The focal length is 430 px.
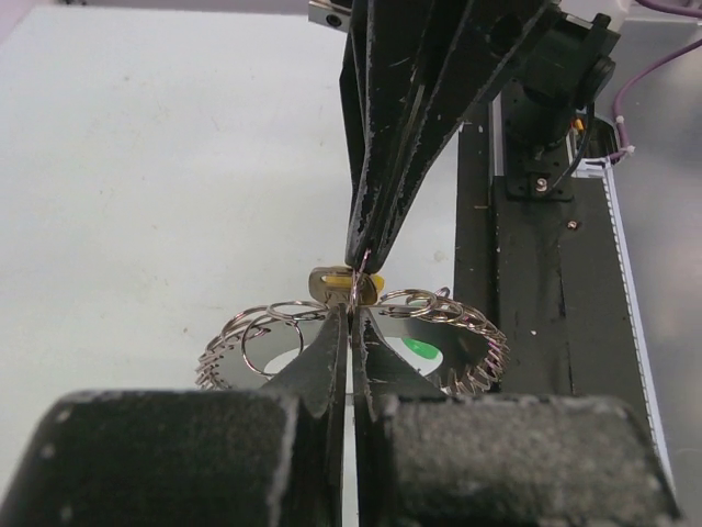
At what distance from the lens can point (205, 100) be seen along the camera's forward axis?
22.51 inches

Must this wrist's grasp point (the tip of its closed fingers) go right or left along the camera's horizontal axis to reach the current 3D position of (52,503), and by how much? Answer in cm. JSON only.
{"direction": "left", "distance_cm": 1.9}

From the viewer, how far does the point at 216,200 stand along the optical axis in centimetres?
48.5

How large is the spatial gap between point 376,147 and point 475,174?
1.322 feet

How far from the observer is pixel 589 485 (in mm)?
31

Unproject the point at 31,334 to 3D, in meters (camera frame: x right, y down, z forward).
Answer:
(-0.315, 0.066, 0.413)

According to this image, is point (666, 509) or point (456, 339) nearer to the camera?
point (666, 509)

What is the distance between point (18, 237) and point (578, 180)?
624 mm

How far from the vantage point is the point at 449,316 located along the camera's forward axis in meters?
0.176

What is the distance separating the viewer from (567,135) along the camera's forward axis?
48.8cm

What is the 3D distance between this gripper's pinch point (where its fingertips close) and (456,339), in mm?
63

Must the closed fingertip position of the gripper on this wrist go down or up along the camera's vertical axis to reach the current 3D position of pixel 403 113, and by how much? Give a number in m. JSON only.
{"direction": "up", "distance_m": 0.060}

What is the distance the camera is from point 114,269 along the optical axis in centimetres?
44.5

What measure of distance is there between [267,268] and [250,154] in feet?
0.542

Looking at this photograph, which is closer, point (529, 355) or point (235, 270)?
point (529, 355)

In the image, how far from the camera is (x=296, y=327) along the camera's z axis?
161mm

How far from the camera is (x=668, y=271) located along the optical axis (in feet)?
1.344

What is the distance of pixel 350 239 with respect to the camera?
143 millimetres

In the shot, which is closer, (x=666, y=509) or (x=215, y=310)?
(x=666, y=509)

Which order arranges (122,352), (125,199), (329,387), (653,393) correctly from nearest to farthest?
(329,387), (653,393), (122,352), (125,199)

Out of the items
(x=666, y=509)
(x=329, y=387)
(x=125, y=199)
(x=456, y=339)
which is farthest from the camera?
(x=125, y=199)

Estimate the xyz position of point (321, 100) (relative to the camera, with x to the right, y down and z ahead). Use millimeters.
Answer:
(-43, -218, 561)

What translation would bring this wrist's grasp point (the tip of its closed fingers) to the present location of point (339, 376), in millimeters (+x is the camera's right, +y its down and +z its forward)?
(-1, 5, -61)

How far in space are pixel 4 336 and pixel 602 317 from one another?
1.864 feet

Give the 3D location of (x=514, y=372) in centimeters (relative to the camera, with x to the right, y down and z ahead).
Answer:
(13.8, 9.1, 36.8)

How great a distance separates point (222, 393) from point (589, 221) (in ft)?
1.579

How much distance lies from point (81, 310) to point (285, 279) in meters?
0.205
